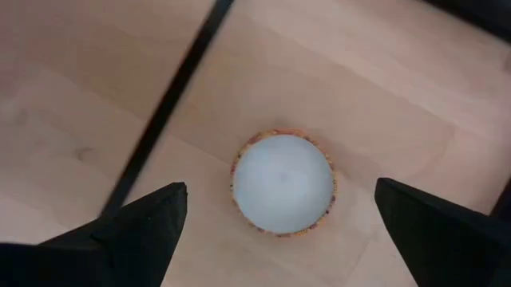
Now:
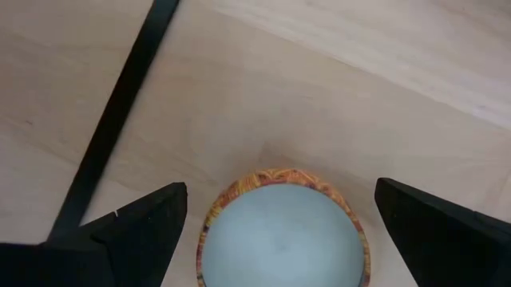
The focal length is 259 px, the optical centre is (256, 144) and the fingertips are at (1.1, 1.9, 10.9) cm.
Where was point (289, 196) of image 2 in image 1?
[292, 144]
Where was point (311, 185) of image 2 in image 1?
[306, 138]
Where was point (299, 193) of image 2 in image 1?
[298, 142]
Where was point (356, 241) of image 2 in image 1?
[329, 176]
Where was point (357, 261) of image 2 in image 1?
[328, 188]
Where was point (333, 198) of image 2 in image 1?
[318, 147]
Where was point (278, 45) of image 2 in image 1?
[294, 49]
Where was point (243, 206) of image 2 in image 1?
[264, 148]
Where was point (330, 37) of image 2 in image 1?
[331, 46]
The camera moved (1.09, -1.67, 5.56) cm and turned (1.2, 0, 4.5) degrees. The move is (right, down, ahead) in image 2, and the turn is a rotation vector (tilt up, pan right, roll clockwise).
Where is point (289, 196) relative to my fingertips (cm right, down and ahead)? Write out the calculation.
Same point in image 1: (292, 144)
Lens distortion: small
Without the rotation = (292, 144) rotated by (-1.2, 0, -4.5) degrees = (292, 147)
Disparity in y = 147 - 196 = -49 px
Pixels from centre = 147 - 144 = 3 px
Depth = (focal length * move down - pixels from centre * move ahead) / disparity = (259 * (-1.67) - 3 * 5.56) / (-49) = (-432.53 - 16.68) / (-49) = -449.21 / (-49) = 9.2 cm
Right of the camera = (x - centre x) * depth / focal length = (289 - 256) * 9.2 / 259 = 1.2 cm
Down from the camera = (y - centre y) * depth / focal length = (196 - 144) * 9.2 / 259 = 1.8 cm
From the fingertips = (right, down, depth) - fingertips = (1.2, 1.8, 9.2) - (1.1, 1.9, 10.9) = (0.1, -0.1, -1.7) cm
Between the fingers? yes
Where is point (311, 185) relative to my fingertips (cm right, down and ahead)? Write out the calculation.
Same point in image 1: (306, 138)
Lens distortion: small
Without the rotation = (306, 138) rotated by (-1.2, 0, -4.5) degrees = (306, 140)
Disparity in y = 140 - 185 = -45 px
Pixels from centre = 140 - 144 = -4 px
Depth = (focal length * move down - pixels from centre * move ahead) / disparity = (259 * (-1.67) - (-4) * 5.56) / (-45) = (-432.53 - (-22.24)) / (-45) = -410.29 / (-45) = 9.1 cm
Right of the camera = (x - centre x) * depth / focal length = (311 - 256) * 9.1 / 259 = 1.9 cm
Down from the camera = (y - centre y) * depth / focal length = (185 - 144) * 9.1 / 259 = 1.4 cm
From the fingertips = (right, down, depth) - fingertips = (1.9, 1.4, 9.1) - (1.1, 1.9, 10.9) = (0.8, -0.5, -1.8) cm
Between the fingers? maybe
